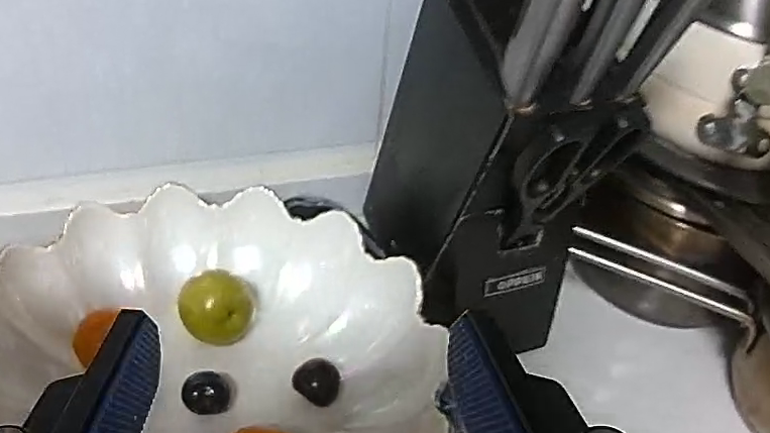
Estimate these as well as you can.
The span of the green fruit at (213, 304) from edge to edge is 2 inches.
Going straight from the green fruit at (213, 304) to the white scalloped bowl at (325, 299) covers 3 inches.
